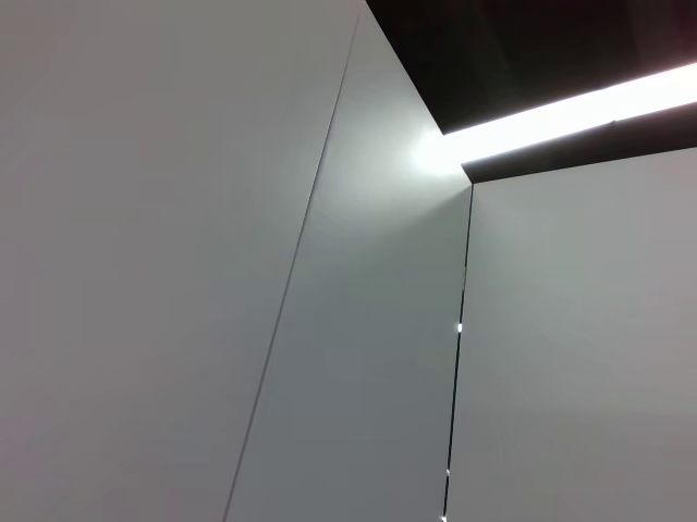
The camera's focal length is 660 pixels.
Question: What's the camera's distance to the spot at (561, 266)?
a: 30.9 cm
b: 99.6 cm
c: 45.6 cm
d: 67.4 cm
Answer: b: 99.6 cm

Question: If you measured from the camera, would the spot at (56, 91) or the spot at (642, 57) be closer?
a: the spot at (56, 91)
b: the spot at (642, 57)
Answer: a: the spot at (56, 91)

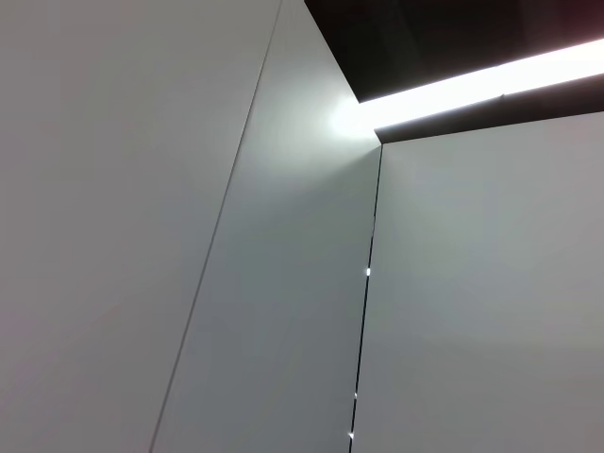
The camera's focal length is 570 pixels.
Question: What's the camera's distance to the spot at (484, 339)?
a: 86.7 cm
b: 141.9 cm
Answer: a: 86.7 cm

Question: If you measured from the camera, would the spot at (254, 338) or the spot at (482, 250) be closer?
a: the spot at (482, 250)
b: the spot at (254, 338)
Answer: b: the spot at (254, 338)

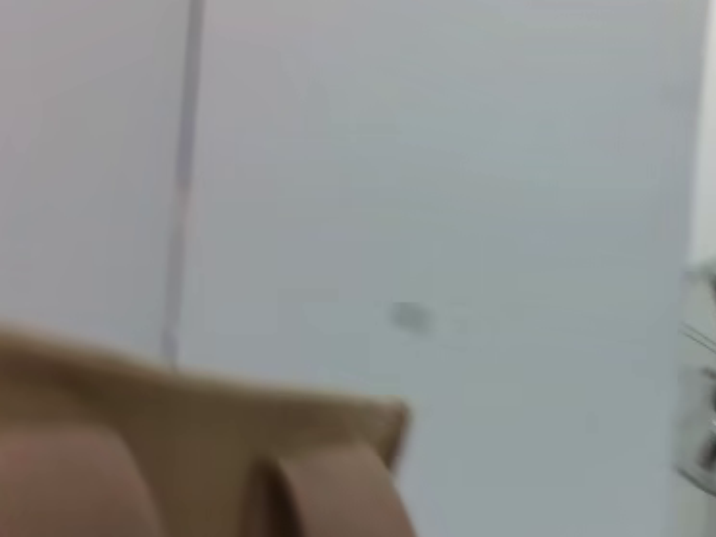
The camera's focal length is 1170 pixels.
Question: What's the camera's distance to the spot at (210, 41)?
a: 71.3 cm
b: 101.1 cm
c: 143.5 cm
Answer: b: 101.1 cm

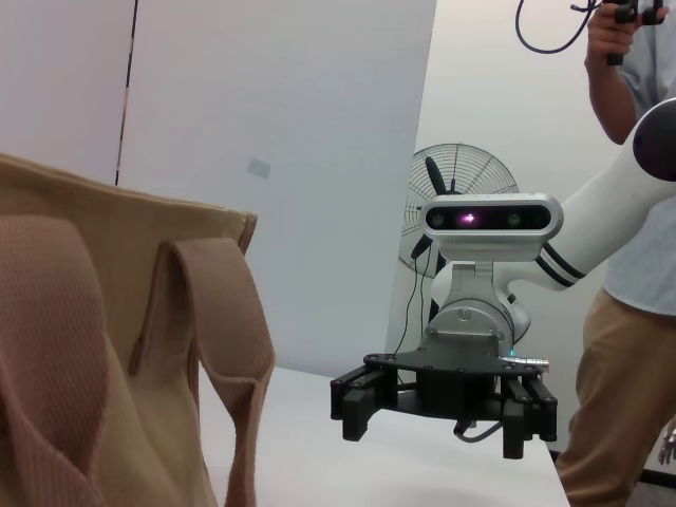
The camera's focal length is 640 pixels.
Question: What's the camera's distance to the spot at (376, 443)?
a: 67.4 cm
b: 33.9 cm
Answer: a: 67.4 cm

